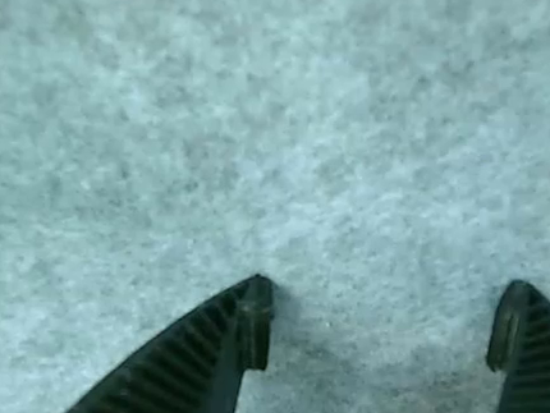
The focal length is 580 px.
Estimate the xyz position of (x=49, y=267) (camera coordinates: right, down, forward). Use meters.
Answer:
(-0.043, 0.012, 0.113)

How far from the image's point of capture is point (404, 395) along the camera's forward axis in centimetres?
12.6

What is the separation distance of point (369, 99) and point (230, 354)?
0.049 m

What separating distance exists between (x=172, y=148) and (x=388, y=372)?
6.6cm

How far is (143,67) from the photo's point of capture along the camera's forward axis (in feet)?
0.305

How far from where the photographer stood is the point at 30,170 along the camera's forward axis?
0.103m

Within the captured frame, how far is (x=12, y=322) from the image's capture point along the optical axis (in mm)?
120

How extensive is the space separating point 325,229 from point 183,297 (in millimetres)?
32

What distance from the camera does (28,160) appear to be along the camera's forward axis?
102mm

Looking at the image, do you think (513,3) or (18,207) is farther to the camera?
(18,207)

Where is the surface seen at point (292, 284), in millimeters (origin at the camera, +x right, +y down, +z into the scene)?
(3, 15, 113)

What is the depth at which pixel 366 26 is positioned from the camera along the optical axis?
0.289 feet

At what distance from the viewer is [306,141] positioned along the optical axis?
0.098 m

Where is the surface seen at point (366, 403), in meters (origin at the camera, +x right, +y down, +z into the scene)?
(0.020, 0.043, 0.128)

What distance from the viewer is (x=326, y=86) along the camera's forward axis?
9.3cm

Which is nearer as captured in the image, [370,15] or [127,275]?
[370,15]

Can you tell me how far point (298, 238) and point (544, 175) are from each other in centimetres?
4.5

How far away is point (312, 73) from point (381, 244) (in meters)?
0.035

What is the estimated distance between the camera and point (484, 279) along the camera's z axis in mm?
111

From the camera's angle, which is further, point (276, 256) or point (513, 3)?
point (276, 256)
